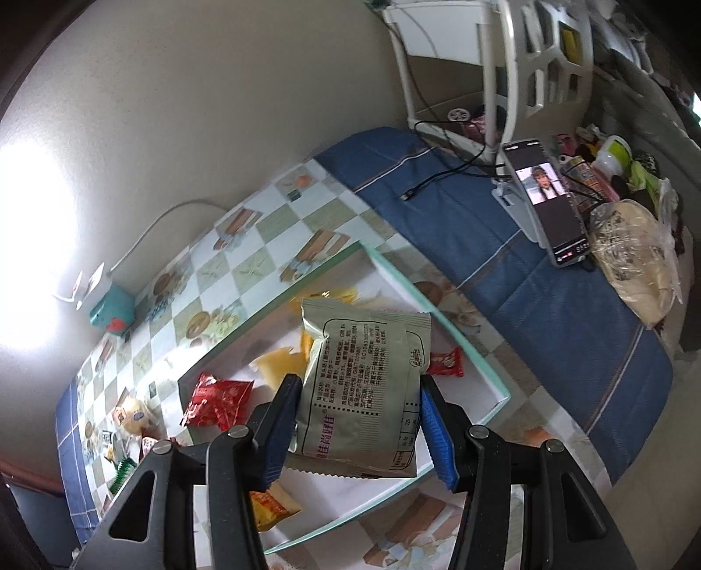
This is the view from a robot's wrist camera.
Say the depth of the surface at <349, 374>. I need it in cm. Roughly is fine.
I'd say 11cm.

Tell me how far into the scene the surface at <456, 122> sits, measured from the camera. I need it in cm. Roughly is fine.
Roughly 48cm.

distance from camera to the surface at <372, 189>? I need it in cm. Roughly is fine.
It's about 39cm away.

